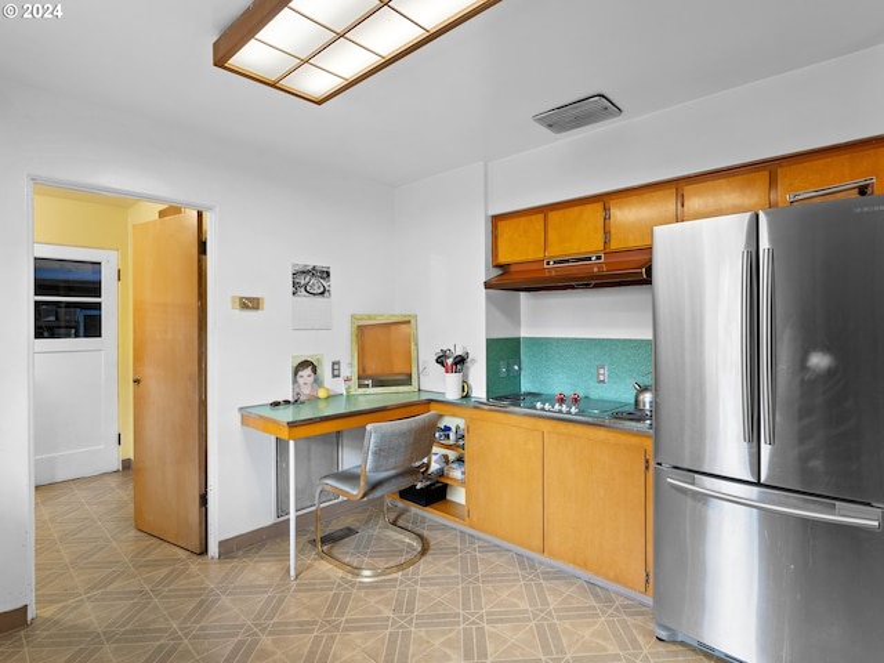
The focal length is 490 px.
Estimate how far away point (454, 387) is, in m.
3.533
